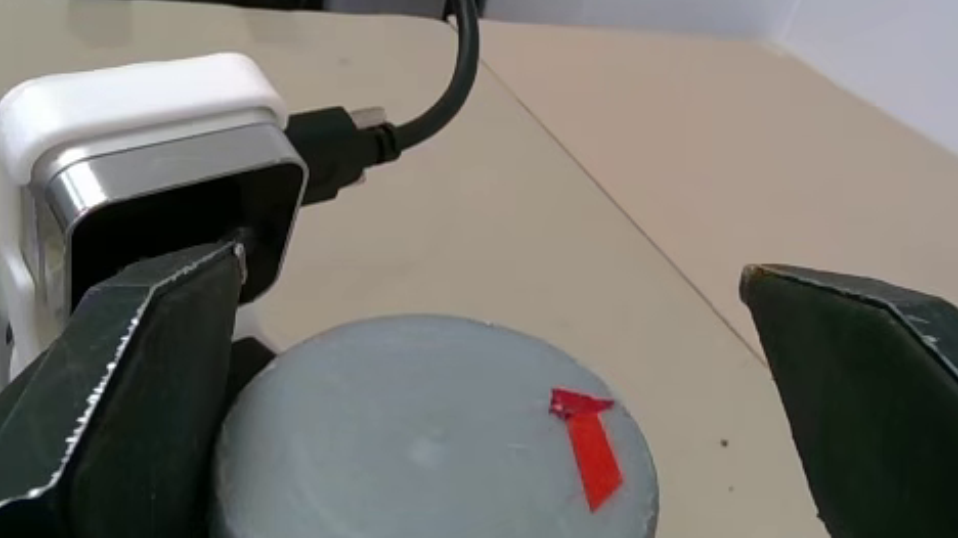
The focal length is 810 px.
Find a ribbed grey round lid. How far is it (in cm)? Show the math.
Location: (398, 469)
Endpoints: (222, 434), (653, 523)
Size in the image = sqrt((653 - 222)**2 + (523 - 434)**2) = 440 px
Real size ~ 4.4 cm
Depth = focal length * real size / size in the image = 810 * 4.4 / 440 = 8.1 cm
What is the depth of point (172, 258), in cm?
8.6
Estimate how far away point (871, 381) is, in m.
0.077
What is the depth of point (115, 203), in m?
0.118
